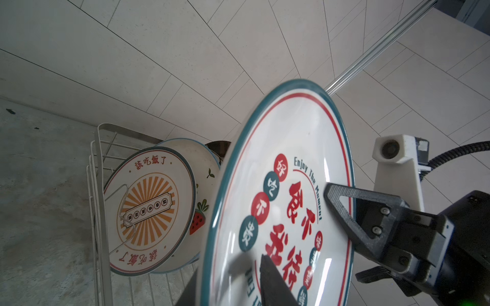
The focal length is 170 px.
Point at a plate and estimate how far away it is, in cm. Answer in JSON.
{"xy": [150, 186], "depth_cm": 28.4}
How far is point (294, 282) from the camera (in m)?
0.14
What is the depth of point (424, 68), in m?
0.61
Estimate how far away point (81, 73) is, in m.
0.34
